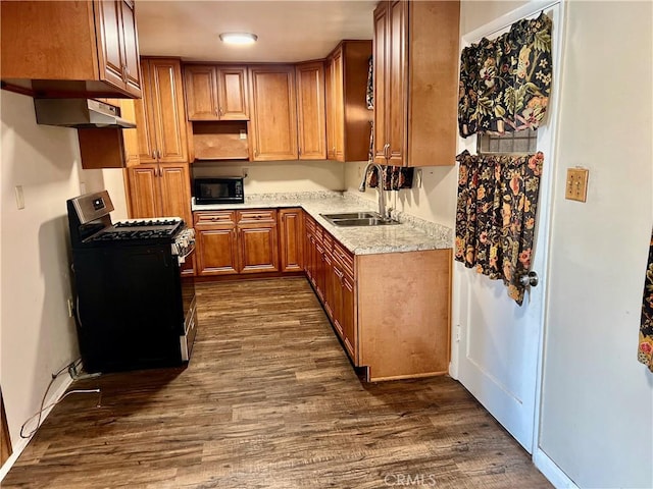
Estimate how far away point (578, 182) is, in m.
1.727
